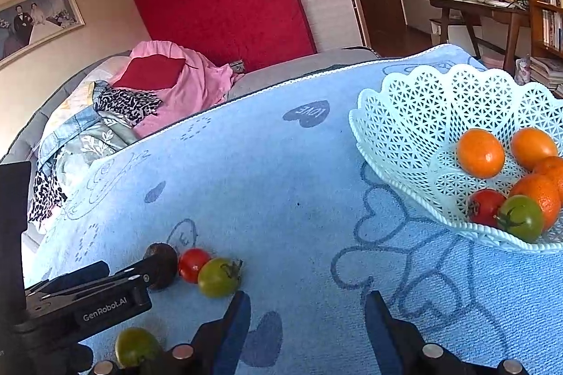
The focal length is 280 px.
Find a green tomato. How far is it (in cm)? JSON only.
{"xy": [218, 280], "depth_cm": 17.9}
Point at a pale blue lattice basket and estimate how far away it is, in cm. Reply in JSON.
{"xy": [408, 128], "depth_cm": 21.9}
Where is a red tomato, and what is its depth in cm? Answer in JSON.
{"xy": [193, 259], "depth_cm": 19.7}
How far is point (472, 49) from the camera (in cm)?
193.6
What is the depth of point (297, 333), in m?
0.160
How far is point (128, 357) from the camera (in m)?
0.148
